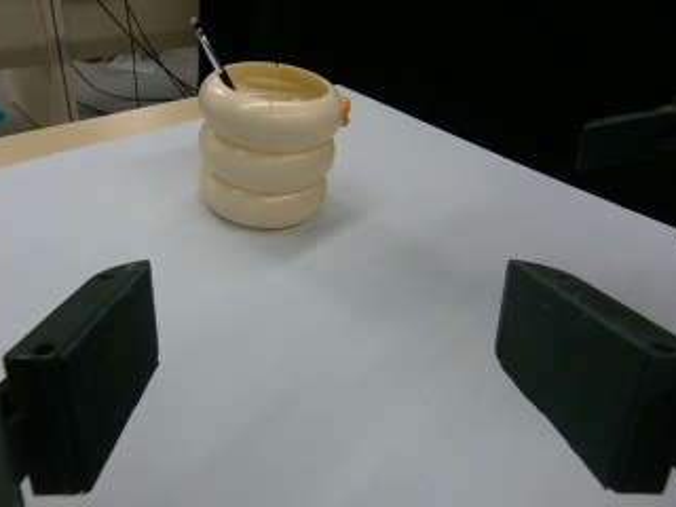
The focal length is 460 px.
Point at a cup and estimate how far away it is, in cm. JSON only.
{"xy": [273, 121], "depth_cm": 29.2}
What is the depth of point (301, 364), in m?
0.260
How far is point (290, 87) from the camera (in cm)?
36.4
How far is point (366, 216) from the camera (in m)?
0.389
